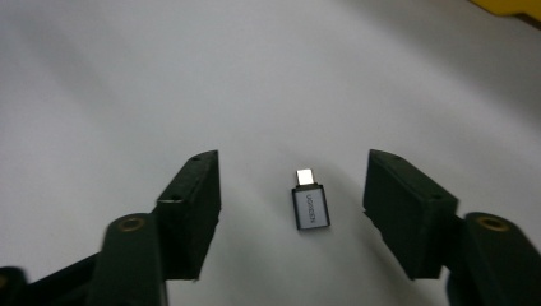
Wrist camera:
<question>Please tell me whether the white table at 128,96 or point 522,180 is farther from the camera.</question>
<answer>The white table at 128,96</answer>
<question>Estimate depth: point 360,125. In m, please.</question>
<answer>0.135 m</answer>
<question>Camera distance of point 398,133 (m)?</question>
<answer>0.131 m</answer>
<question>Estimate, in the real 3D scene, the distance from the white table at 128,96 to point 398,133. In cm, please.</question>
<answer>14.5 cm</answer>
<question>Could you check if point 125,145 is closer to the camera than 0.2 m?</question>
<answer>Yes</answer>
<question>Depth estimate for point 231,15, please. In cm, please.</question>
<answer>16.6 cm</answer>
